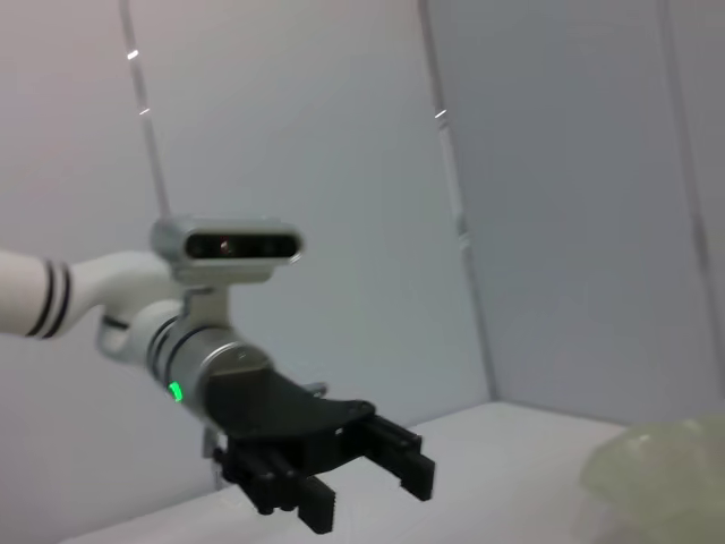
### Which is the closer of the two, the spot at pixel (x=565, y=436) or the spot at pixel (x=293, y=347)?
The spot at pixel (x=565, y=436)

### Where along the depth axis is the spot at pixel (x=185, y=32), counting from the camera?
875 mm

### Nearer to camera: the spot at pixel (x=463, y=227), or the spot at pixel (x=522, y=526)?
The spot at pixel (x=522, y=526)

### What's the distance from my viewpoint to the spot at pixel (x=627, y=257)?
709 mm

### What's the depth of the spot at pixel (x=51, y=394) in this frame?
802 mm

